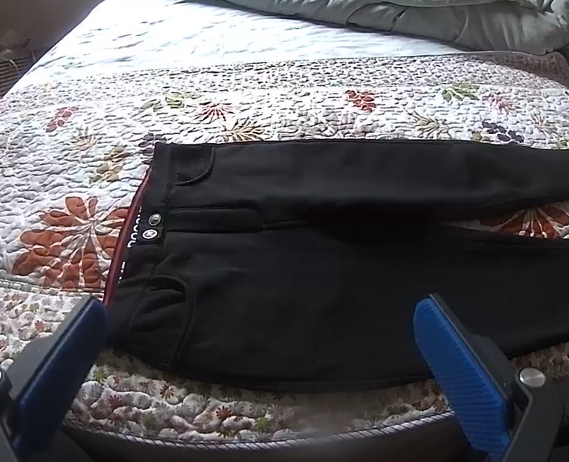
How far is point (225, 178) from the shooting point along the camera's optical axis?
497mm

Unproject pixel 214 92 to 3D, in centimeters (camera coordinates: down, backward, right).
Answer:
(-28.3, -72.2, -14.2)

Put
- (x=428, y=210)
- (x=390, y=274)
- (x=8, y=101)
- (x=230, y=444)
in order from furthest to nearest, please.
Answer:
(x=8, y=101) > (x=428, y=210) > (x=390, y=274) > (x=230, y=444)

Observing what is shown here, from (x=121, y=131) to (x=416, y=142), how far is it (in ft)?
1.639

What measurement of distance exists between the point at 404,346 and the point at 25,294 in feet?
1.386

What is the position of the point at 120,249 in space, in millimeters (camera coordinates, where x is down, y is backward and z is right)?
(25, -409, -191)

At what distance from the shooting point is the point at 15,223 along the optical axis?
0.428 metres

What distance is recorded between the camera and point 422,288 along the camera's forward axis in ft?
1.258

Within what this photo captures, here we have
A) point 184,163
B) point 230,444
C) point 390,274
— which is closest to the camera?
point 230,444

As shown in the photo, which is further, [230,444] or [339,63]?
[339,63]

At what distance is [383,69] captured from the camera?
795mm

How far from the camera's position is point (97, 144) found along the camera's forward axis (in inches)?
22.33

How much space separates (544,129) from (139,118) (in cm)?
79.9

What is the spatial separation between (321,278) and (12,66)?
7.642 feet

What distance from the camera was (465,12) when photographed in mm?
836

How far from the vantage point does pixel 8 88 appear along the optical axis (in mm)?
1726

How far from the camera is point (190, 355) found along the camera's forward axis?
1.054 feet

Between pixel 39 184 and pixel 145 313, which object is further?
pixel 39 184

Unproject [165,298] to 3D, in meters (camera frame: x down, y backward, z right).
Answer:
(0.069, -0.359, -0.118)

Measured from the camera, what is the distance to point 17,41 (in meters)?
1.690

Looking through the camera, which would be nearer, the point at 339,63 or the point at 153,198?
the point at 153,198

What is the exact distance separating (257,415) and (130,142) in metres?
0.469

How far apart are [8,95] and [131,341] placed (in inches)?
34.01
